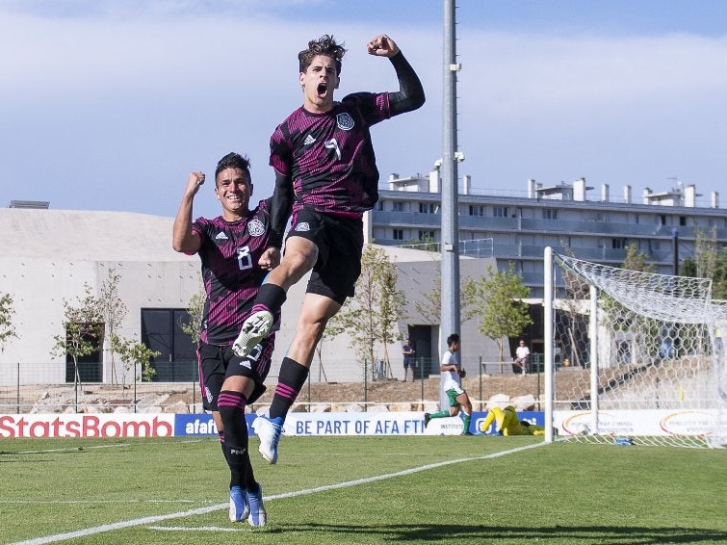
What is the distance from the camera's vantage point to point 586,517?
24.7 feet

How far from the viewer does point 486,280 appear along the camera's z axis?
64611 millimetres

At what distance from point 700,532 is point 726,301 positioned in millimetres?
17909

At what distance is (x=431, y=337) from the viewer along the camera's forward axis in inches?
2640

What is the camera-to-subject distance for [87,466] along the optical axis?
13.9 m

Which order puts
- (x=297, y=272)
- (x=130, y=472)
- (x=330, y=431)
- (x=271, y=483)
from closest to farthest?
(x=297, y=272), (x=271, y=483), (x=130, y=472), (x=330, y=431)

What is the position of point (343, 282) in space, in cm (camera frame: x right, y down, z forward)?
(-13, 6, 728)

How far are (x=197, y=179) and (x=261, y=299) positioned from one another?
991 mm

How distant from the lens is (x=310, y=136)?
7246mm

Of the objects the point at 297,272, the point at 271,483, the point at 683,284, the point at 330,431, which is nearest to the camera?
the point at 297,272

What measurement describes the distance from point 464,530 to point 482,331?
55498 mm

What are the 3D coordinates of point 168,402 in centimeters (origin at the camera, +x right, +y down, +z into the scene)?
(-724, 486, 4339)

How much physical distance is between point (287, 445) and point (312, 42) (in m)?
13.6

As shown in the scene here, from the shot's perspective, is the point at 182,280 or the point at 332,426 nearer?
the point at 332,426

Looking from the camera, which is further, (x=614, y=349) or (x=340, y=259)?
(x=614, y=349)

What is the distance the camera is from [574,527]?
697 centimetres

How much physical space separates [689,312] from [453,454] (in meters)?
9.20

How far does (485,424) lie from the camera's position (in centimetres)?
2500

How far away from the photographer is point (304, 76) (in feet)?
24.3

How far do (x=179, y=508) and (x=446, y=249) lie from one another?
19771 millimetres

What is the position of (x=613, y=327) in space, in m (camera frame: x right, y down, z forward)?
(5.59, 1.24, 26.18)

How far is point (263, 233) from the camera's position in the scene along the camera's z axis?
7.50 metres

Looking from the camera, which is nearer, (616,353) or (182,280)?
(616,353)
